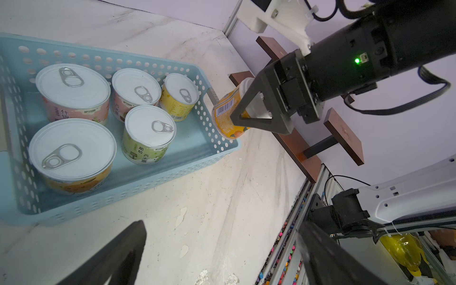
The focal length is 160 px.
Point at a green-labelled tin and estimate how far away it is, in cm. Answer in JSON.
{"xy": [149, 131], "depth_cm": 24.8}
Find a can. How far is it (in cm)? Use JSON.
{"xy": [73, 88], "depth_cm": 21.5}
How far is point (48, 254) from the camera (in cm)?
17.7
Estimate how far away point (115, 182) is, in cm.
24.2
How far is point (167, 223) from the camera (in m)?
0.257
